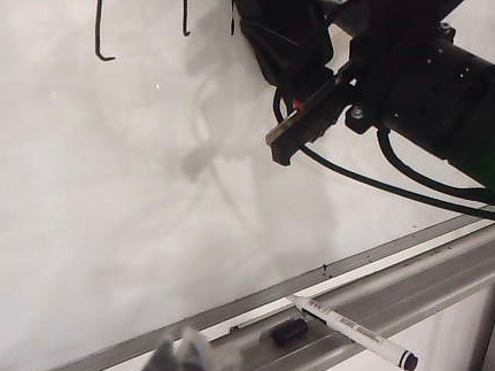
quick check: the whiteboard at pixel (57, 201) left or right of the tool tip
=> Confirmed: left.
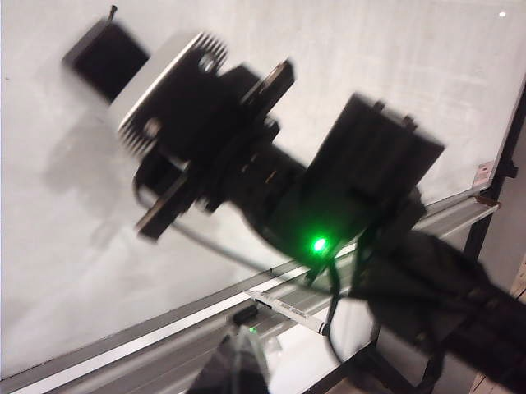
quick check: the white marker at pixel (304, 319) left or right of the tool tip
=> Confirmed: right.
